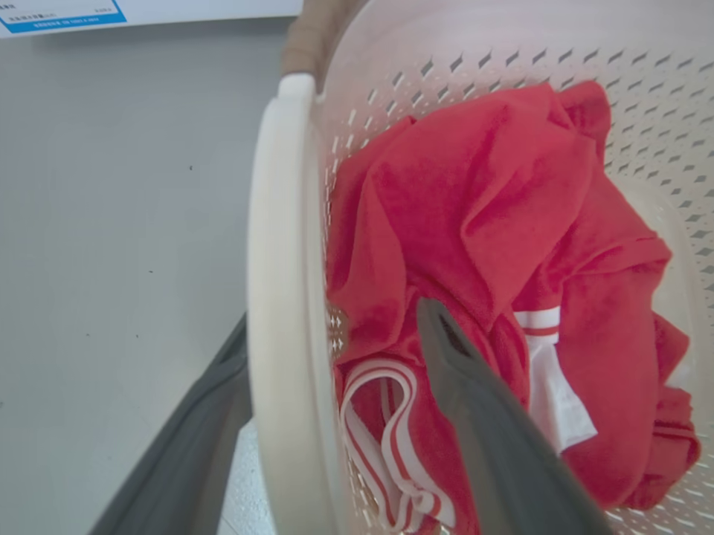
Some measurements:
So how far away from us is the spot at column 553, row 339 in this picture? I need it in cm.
about 15.5 cm

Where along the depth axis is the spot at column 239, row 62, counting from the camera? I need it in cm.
about 24.8 cm

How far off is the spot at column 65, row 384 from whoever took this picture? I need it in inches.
about 7.9 in

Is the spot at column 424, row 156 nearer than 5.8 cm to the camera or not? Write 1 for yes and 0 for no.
0

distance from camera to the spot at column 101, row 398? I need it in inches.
about 7.9 in

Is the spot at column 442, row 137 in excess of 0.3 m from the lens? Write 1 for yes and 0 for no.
0

